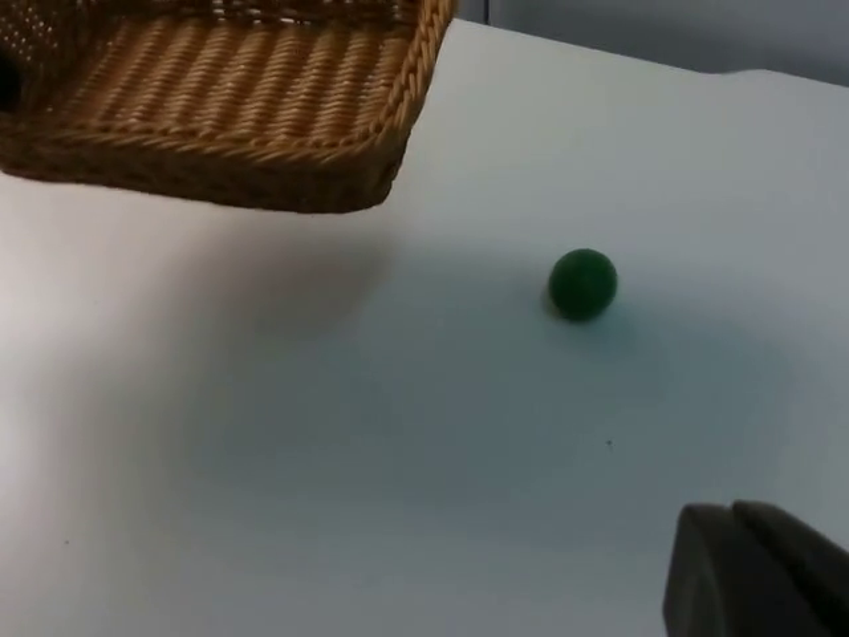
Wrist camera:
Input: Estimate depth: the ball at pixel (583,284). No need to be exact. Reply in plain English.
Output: The depth of the ball at pixel (583,284) is 49 centimeters.
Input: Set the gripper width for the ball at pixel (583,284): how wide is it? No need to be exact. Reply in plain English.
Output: The width across the ball at pixel (583,284) works out to 4 centimeters.
